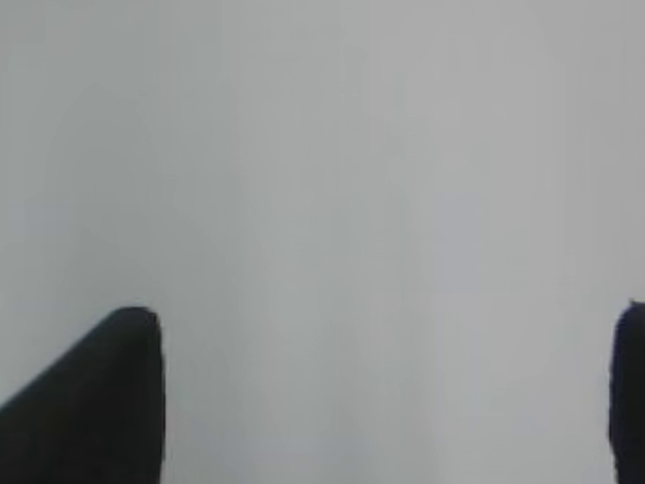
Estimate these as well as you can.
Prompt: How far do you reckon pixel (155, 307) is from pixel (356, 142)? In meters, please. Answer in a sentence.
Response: I'd say 0.108 m.

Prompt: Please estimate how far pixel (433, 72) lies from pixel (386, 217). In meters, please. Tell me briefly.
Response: Around 0.077 m, point to point.

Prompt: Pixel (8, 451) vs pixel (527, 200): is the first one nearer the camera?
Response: yes

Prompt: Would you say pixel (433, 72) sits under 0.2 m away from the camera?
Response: no

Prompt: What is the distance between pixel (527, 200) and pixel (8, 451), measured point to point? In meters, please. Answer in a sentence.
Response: It comes to 0.319 m.

